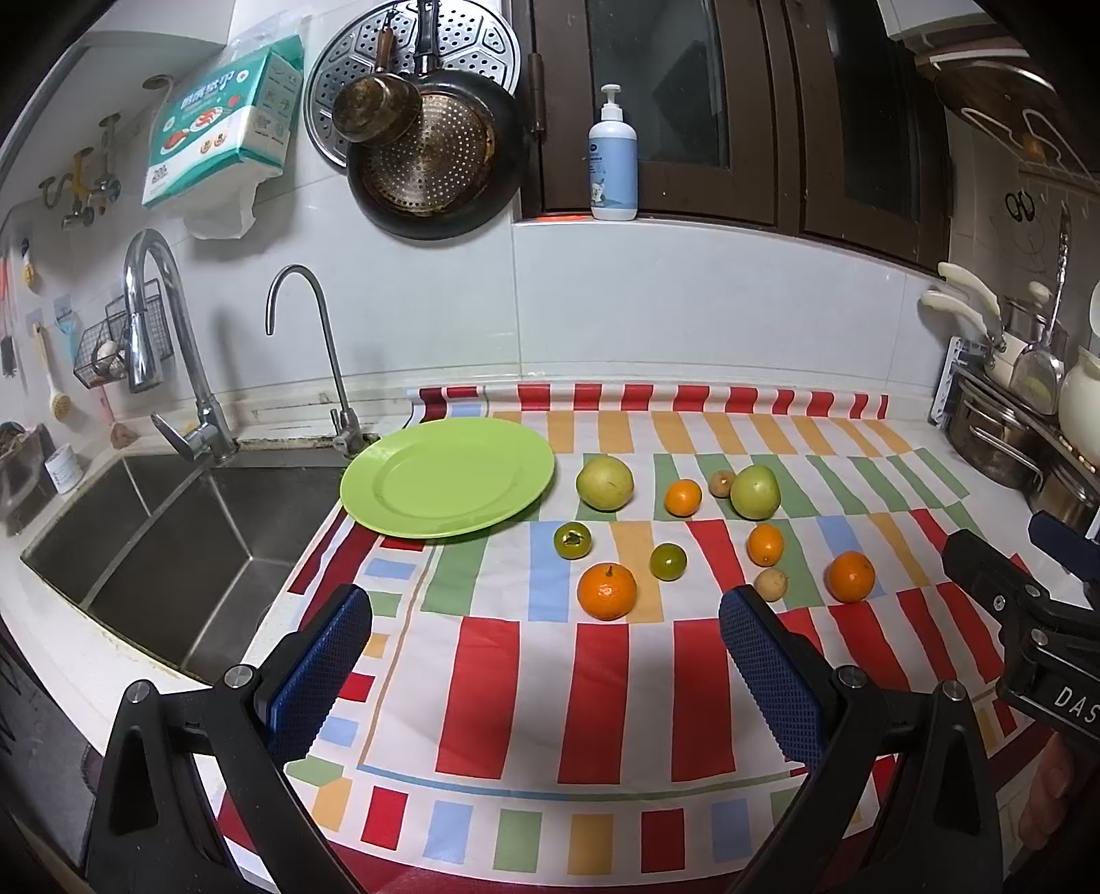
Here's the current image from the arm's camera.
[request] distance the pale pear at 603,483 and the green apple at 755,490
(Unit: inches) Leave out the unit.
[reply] 5.3
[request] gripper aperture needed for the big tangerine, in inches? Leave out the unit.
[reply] 1.6
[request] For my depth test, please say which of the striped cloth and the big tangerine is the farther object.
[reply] big tangerine
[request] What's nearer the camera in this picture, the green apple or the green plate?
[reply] green apple
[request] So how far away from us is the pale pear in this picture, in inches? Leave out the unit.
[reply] 14.2
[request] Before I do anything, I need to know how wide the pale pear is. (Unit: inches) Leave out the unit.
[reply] 2.0
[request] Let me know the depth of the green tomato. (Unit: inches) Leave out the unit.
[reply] 12.7
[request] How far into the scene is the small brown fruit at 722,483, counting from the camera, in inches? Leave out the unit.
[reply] 14.8
